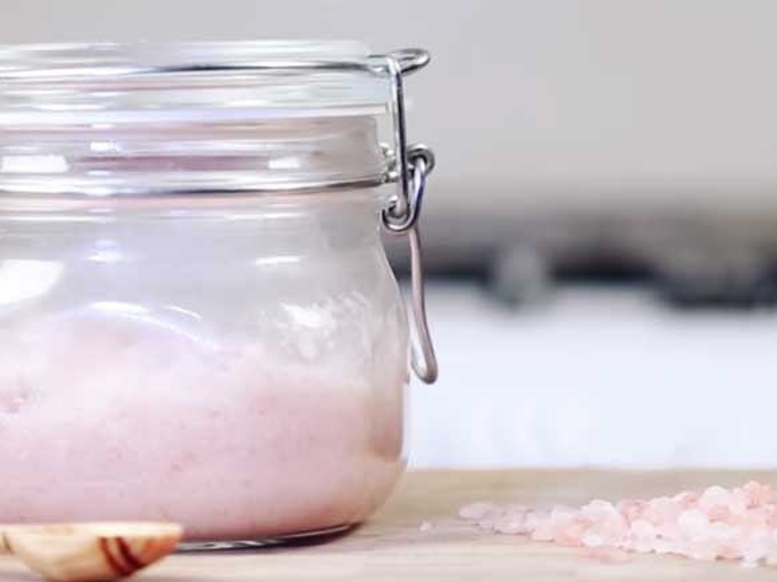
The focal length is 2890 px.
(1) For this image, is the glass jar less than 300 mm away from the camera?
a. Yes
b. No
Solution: b
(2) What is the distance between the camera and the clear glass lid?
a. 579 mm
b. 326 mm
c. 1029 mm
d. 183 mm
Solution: a
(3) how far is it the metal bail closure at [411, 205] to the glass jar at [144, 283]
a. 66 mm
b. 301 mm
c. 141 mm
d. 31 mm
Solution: a
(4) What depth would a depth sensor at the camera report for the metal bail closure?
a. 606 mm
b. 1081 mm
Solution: a
